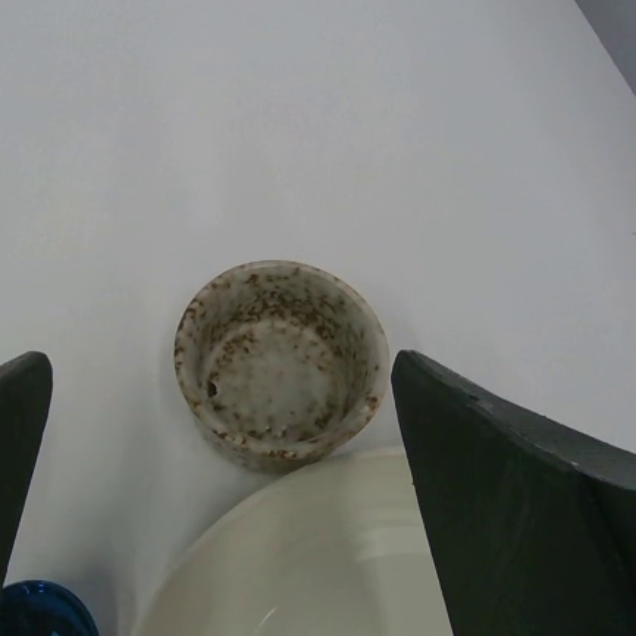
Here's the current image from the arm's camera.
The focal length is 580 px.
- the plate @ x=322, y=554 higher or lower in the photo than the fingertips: lower
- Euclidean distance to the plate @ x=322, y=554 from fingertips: 8.9 centimetres
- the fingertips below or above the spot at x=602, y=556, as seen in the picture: above
